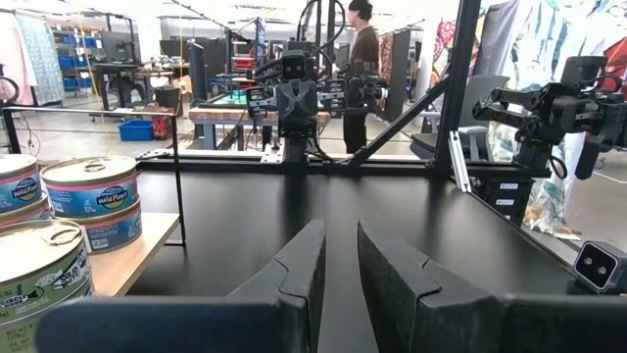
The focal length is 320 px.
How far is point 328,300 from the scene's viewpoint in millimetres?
347

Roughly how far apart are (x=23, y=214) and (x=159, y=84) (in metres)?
4.690

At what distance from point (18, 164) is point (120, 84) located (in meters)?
4.686

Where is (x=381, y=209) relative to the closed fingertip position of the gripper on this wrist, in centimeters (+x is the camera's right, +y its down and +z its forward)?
(11.0, 3.4, 46.9)

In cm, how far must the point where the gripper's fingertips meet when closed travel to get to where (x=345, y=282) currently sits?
28.6

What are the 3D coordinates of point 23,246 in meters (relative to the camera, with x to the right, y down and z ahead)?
(-0.217, 0.049, 0.233)

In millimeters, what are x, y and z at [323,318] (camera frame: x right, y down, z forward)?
(8, 140, 322)

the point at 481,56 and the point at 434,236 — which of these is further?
the point at 481,56

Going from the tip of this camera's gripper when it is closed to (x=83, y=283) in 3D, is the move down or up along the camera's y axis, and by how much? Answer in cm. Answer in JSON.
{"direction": "down", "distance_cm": 6.2}

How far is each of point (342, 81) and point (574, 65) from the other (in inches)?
19.30

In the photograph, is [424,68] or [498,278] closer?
[498,278]

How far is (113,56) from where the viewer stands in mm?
4168

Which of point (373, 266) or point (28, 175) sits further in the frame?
point (28, 175)

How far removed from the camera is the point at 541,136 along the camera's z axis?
0.731m

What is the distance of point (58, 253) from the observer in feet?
0.739

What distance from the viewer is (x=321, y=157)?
2.604 ft

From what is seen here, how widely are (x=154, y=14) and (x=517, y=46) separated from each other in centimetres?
416.9

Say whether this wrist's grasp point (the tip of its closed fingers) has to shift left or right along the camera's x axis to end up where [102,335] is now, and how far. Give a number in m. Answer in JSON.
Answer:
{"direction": "left", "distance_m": 0.034}

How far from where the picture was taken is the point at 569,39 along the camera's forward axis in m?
2.150

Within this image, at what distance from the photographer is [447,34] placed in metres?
3.880

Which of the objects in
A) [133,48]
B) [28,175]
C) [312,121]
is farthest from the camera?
[133,48]

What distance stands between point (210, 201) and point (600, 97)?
75.0 centimetres

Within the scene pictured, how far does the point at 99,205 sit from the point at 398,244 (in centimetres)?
34.3

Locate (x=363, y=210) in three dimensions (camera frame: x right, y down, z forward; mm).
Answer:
(87, 54, 571)

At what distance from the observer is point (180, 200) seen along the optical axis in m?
0.422

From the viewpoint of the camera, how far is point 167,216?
43.0 centimetres

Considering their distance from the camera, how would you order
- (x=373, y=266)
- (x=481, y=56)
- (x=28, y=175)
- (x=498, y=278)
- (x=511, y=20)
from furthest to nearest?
(x=481, y=56) → (x=511, y=20) → (x=498, y=278) → (x=28, y=175) → (x=373, y=266)
